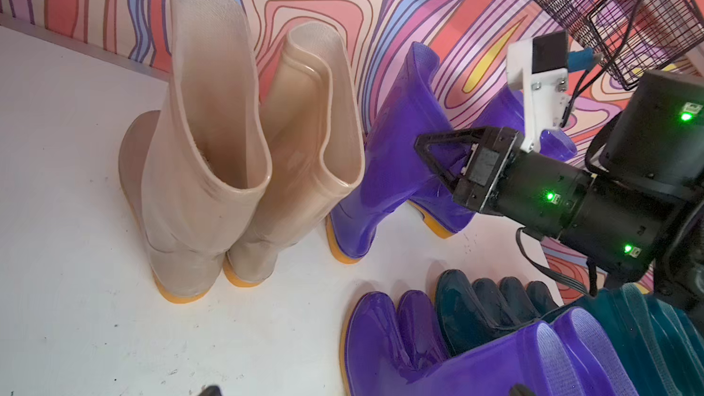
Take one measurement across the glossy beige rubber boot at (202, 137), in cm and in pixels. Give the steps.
Actual span ~ 26.4 cm
Endpoints: (157, 284), (242, 10)
Apparent span = sqrt((242 - 157)**2 + (284 - 10)**2) = 287 px
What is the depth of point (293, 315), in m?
0.428
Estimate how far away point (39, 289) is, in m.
0.308
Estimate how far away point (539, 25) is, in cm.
54.7
